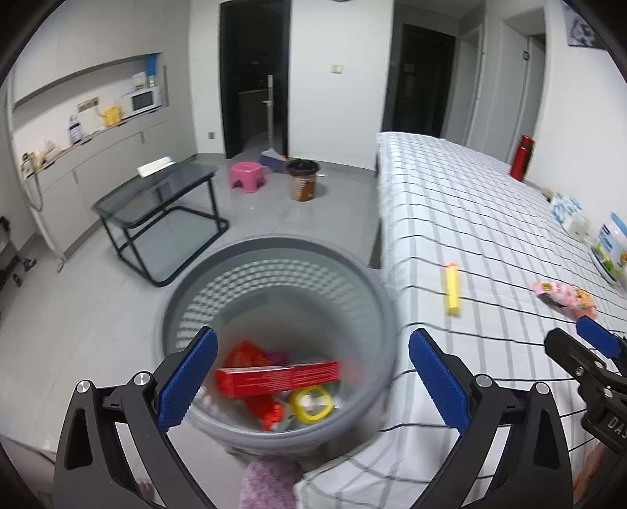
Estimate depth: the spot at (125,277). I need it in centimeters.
115.9 cm
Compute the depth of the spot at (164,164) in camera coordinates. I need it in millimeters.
1333 mm
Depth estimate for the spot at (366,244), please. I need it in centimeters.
149.1 cm
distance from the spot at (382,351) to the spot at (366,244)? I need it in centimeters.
132.4 cm
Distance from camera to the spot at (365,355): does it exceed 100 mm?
yep
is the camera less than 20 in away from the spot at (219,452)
nope
